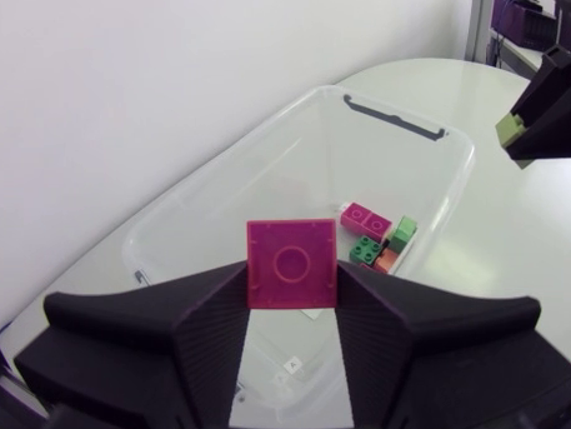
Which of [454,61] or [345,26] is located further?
[454,61]

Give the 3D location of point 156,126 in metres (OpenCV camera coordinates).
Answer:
(-0.219, -0.144, 0.428)

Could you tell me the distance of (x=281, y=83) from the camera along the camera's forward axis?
21.88 inches

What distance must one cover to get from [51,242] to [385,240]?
54.8 centimetres

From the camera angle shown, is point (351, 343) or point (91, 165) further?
point (91, 165)

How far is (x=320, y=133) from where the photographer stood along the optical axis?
0.332 m

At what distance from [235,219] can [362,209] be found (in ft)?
0.593

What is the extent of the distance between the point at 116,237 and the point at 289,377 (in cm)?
37.4

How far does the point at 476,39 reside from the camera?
623 mm

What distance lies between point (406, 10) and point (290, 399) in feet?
3.320

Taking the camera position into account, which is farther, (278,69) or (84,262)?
(278,69)

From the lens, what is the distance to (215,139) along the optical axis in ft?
1.732

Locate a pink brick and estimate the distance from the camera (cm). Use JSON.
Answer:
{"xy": [294, 263], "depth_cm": 10.5}

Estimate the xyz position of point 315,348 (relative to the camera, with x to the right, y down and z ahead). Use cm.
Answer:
(3.3, 15.5, 30.0)

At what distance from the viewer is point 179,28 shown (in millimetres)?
350

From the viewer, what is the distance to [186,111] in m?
0.451

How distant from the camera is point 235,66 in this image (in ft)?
1.518

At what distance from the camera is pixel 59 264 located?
41.0 centimetres
